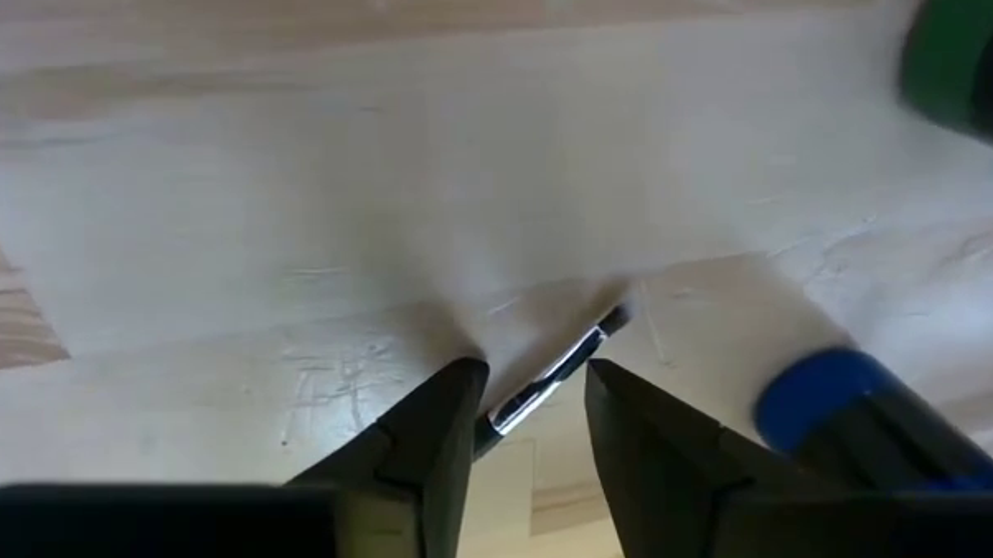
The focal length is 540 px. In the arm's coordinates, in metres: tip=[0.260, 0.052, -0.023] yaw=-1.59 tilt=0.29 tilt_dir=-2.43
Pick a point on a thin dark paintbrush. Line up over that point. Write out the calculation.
Thin dark paintbrush: at (558, 378)
Where the gripper would land: (532, 378)
Error right in the picture ~ 0.005 m
Error up in the picture ~ 0.001 m
Picture right, in the arm's axes = (cos(yaw), sin(yaw)) = (cos(-1.59), sin(-1.59)) = (-0.019, -1.000)
Picture up, in the arm's axes = (-sin(yaw), cos(yaw)) = (1.000, -0.019)
Move = error right * picture right + error up * picture up = 0.005 * (-0.019, -1.000) + 0.001 * (1.000, -0.019) = (0.001, -0.005) m
New position = tip + move = (0.260, 0.052) + (0.001, -0.005) = (0.261, 0.047) m
Distance to move = sqrt(0.001**2 + (-0.005)**2) = 0.005 m
Lined up before moving (within 0.02 m)? 0.005 < 0.02, so yes
